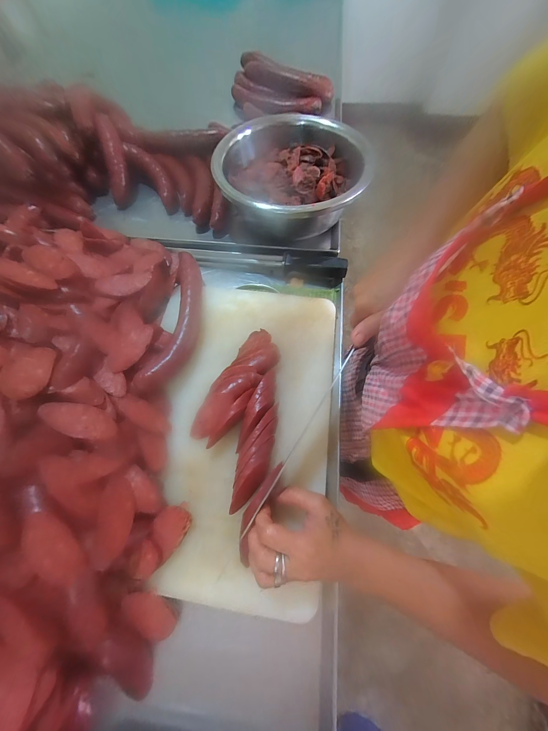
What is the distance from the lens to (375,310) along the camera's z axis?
30.7 cm

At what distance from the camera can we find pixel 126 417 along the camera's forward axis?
0.34 m

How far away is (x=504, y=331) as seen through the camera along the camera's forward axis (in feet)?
0.56

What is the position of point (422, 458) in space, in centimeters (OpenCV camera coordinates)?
(11.6, 7.3, 20.0)

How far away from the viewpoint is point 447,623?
23.6 cm

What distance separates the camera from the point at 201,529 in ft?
1.04

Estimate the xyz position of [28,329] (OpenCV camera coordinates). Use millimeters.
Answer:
(-337, -50, 349)

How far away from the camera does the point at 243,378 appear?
0.36 m

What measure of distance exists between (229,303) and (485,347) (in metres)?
0.36

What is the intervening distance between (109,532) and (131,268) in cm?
40.0

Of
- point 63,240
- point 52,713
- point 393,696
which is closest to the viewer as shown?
point 52,713

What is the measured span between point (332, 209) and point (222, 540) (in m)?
0.51

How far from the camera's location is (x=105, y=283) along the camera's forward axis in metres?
0.41

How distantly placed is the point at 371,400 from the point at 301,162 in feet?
1.53

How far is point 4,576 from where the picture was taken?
0.24 metres

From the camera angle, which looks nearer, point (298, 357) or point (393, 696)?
point (298, 357)

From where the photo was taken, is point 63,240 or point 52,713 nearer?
point 52,713

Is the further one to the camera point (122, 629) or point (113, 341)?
point (113, 341)

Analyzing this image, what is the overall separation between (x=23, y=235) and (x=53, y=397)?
0.33 metres

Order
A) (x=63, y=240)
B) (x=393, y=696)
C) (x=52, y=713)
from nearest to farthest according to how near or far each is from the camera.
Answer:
(x=52, y=713) → (x=63, y=240) → (x=393, y=696)

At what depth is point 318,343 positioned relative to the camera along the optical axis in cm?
41.8

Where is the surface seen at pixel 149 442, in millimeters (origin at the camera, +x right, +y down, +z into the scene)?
(-169, 105, 346)

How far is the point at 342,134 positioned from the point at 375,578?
2.469ft
